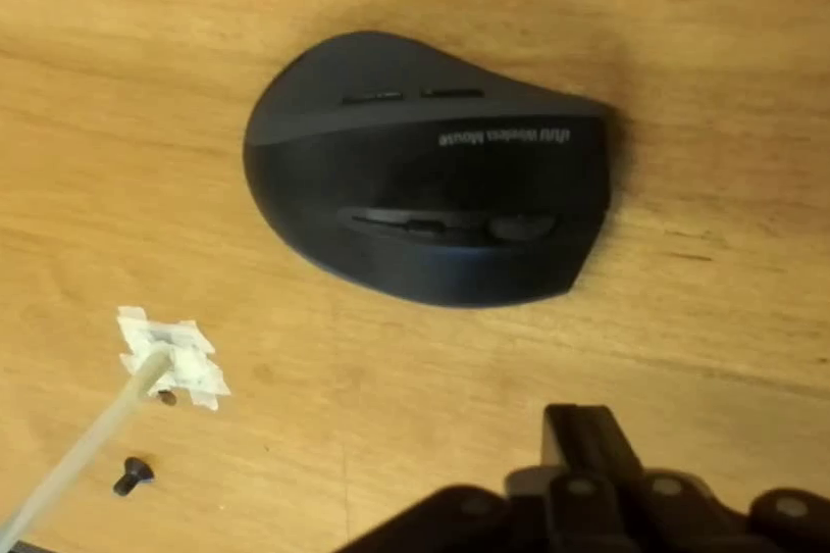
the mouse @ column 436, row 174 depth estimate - 7 inches
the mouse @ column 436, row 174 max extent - 4 inches
